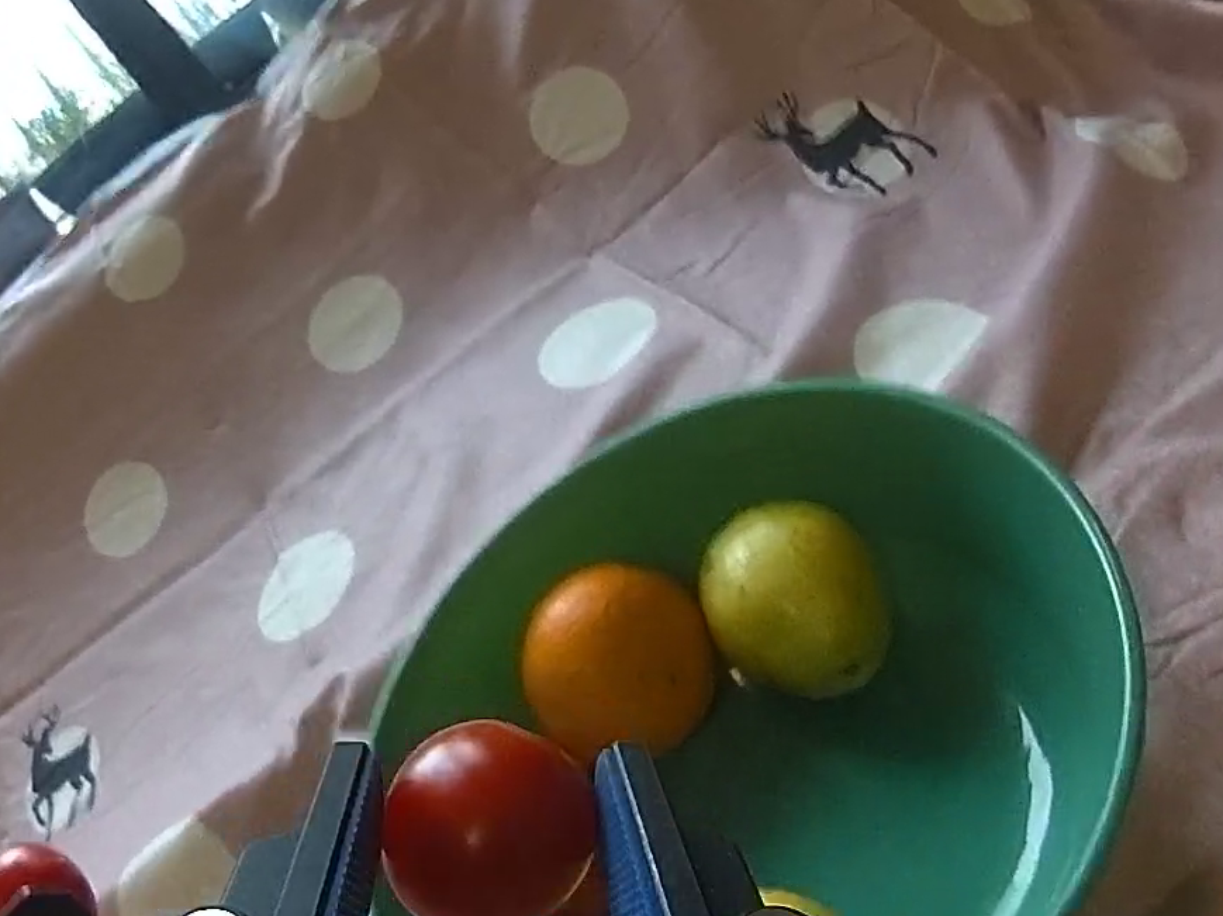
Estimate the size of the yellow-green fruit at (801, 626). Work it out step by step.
True span ≈ 6.0 cm
Edges: (757, 505), (828, 698)
Span in the image = √((828 − 757)² + (698 − 505)²) = 206 px
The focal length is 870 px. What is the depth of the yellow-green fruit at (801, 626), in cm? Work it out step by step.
Distance = focal length × true span ÷ span in the image = 870 × 6.0 ÷ 206 = 25.3 cm
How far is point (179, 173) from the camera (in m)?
0.591
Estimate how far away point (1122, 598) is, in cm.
14.1
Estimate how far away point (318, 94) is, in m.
0.560
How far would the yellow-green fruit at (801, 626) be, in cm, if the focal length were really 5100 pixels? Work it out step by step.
Distance = focal length × true span ÷ span in the image = 5100 × 6.0 ÷ 206 = 148.5 cm
